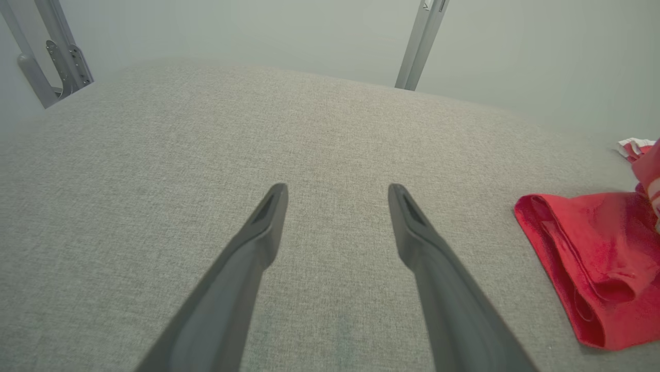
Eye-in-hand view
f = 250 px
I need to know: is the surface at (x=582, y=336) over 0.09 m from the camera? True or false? True
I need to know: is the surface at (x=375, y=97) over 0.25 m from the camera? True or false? True
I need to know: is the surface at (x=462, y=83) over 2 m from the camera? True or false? False
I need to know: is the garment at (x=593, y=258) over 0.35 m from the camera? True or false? False
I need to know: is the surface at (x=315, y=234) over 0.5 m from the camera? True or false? False
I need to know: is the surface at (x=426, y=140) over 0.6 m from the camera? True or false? False
